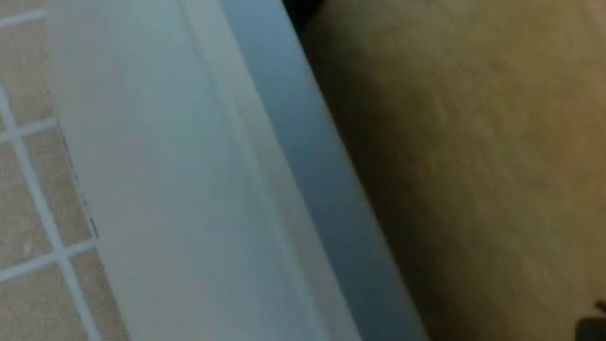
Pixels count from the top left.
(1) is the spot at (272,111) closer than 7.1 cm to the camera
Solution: No.
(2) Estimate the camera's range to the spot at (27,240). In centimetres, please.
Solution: 27.4 cm.
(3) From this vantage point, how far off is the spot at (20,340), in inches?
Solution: 10.5 in.
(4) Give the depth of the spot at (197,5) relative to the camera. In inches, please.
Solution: 5.2 in.
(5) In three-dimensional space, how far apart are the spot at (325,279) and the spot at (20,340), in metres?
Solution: 0.165 m.
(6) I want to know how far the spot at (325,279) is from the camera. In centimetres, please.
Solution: 12.5 cm.
